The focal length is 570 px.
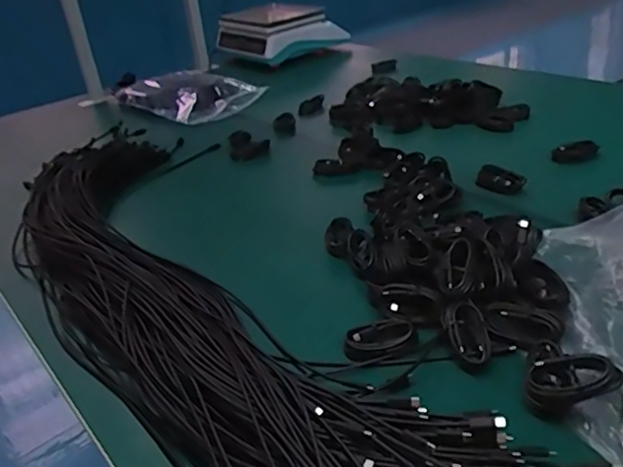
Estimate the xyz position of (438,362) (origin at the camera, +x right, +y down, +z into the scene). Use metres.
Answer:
(0.124, 0.126, 0.556)

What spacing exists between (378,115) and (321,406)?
747 mm

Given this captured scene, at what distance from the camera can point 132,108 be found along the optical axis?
4.110 ft

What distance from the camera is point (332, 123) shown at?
3.678 ft

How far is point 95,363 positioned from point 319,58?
3.652 ft

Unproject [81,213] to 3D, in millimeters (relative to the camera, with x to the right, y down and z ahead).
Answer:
(-316, -28, 781)

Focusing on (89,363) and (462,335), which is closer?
(462,335)

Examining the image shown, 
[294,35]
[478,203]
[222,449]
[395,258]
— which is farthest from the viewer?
[294,35]

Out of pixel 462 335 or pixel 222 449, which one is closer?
pixel 222 449

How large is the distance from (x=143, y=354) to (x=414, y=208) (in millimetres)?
385

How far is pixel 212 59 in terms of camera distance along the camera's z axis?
1.523 metres

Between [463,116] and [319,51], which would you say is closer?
[463,116]

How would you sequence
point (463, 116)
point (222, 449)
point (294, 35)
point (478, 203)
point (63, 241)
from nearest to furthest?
point (222, 449)
point (63, 241)
point (478, 203)
point (463, 116)
point (294, 35)

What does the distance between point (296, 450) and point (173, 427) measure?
0.124 metres

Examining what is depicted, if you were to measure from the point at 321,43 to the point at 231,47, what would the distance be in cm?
24.6

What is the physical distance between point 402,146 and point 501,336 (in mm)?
514

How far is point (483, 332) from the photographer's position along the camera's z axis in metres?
0.565

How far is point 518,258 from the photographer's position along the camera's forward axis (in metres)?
0.617

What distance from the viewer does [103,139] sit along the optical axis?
104.1 cm

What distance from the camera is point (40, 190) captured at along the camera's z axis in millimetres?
893

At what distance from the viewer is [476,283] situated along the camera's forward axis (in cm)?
60.8

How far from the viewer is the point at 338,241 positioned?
735mm

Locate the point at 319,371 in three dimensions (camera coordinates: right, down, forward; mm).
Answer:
(8, 138, 567)
